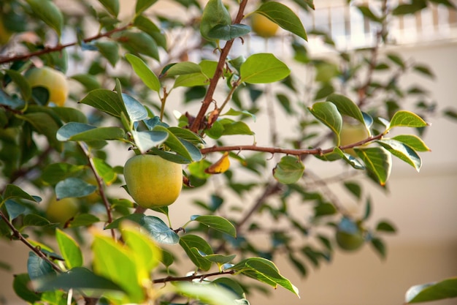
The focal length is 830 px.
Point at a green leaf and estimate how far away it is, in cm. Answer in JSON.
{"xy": [79, 281], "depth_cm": 68.6}
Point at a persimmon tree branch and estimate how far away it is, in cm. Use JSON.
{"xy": [286, 151], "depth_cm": 102.2}
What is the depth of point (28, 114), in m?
1.173
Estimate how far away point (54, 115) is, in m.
1.194
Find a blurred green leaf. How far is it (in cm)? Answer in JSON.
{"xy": [74, 188], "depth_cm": 119.0}
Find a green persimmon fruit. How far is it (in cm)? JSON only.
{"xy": [152, 180], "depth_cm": 94.4}
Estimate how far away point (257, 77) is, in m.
1.049
